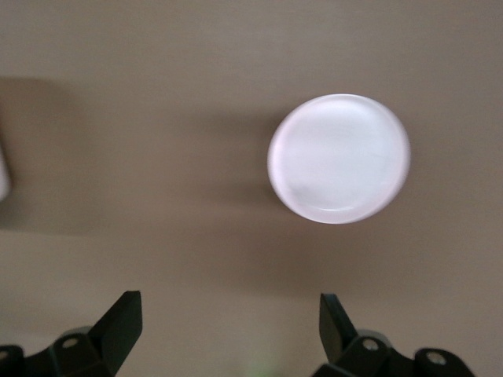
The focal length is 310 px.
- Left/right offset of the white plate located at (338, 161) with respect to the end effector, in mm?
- Approximately 135 mm right.
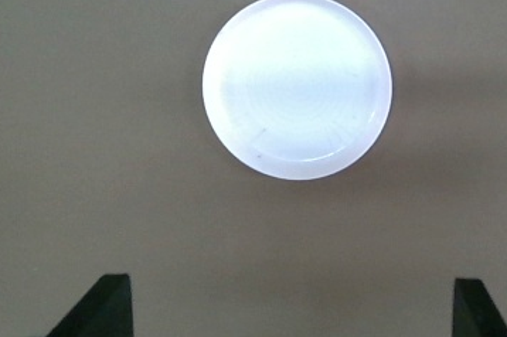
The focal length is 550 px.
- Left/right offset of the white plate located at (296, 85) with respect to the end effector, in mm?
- Approximately 22 mm left.
